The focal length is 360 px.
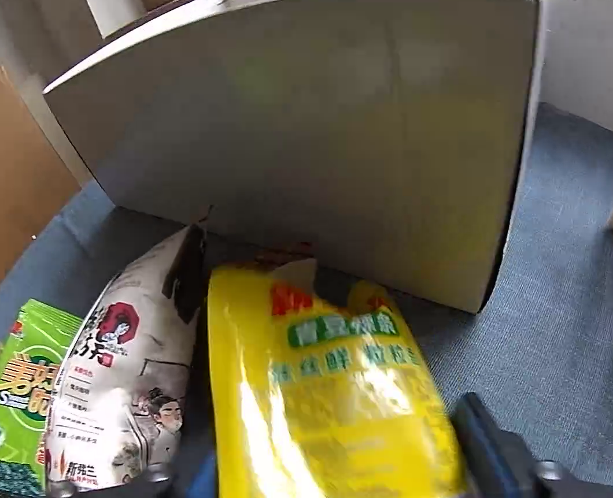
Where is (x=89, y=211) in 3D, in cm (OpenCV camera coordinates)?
(-20.1, -4.3, 28.5)

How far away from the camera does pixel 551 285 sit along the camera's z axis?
5.09 inches

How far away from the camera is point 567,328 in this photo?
11.5 centimetres

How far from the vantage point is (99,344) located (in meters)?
0.107

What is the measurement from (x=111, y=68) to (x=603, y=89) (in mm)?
317

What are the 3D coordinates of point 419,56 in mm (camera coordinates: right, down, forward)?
(24, -45, 69)

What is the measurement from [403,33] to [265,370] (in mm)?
94

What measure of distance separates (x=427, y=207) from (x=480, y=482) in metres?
0.080

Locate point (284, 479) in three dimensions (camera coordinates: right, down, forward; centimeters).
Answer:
(-0.7, 5.4, 7.2)

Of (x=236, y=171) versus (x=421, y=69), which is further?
(x=236, y=171)

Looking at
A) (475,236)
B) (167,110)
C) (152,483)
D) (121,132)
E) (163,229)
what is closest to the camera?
(152,483)

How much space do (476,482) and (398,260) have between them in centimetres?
8.3

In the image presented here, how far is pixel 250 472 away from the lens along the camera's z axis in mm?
72

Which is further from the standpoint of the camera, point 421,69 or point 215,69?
point 215,69

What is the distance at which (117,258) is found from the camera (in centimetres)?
22.1

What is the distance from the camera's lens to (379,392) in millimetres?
88

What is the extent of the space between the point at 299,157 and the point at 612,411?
15.0cm

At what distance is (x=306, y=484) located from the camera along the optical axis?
7.2 centimetres

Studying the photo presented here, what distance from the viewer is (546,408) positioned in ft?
0.322

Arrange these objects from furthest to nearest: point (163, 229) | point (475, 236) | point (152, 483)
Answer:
point (163, 229)
point (475, 236)
point (152, 483)

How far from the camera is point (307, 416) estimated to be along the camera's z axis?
85 millimetres

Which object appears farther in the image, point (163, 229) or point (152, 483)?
point (163, 229)

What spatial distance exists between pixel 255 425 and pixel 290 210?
86 mm
